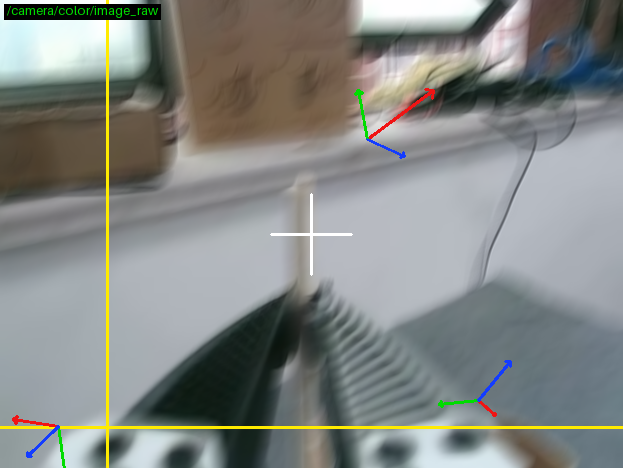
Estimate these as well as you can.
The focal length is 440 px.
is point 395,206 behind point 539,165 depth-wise No
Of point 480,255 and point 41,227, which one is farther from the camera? Point 480,255
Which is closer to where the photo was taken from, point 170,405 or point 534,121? Point 170,405
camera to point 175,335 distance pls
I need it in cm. 42.4 centimeters
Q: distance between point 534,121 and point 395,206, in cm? 25.5 centimeters
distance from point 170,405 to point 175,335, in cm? 35.8 centimeters
